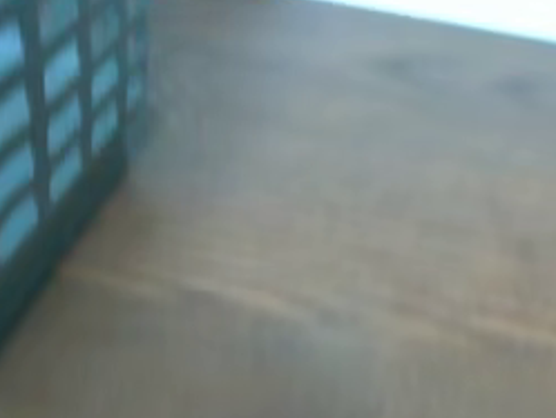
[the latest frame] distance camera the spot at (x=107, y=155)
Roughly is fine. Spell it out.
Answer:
Thirty-six centimetres.
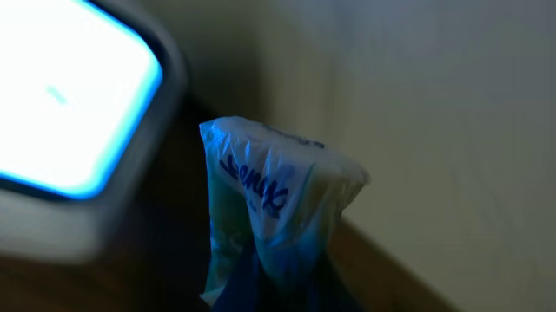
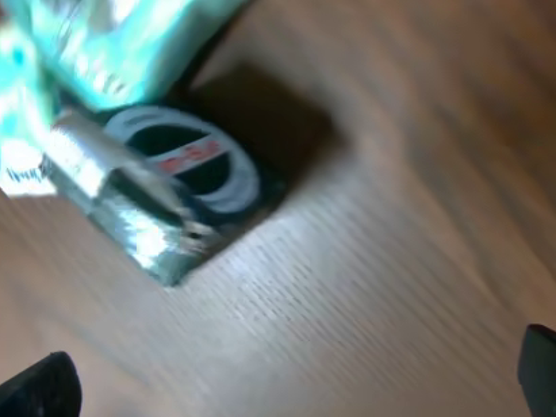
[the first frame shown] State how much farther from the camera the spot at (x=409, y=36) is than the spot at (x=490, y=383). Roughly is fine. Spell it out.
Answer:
Twenty-seven centimetres.
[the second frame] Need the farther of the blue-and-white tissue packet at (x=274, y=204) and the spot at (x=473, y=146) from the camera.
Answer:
The spot at (x=473, y=146).
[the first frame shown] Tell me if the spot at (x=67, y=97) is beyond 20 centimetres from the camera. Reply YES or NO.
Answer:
YES.
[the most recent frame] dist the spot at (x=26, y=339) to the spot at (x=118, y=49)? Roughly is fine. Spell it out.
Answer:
Twenty-two centimetres.
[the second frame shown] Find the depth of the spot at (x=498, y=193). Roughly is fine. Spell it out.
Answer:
Twenty-one centimetres.
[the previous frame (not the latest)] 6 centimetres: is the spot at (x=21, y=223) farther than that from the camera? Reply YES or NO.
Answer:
YES.
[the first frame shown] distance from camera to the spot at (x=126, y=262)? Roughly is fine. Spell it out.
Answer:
Thirty-five centimetres.
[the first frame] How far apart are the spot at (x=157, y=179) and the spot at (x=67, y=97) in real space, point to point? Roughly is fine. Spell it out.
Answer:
Eleven centimetres.
